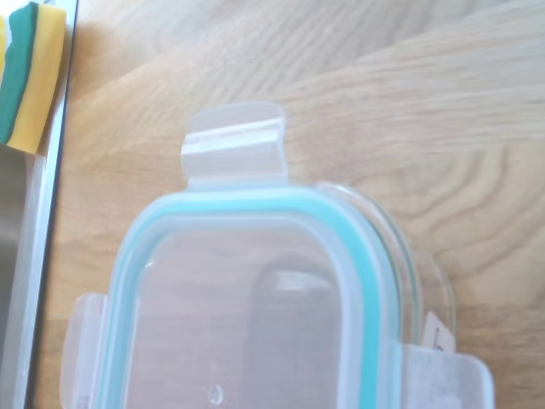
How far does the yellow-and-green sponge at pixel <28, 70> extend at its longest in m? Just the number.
0.102
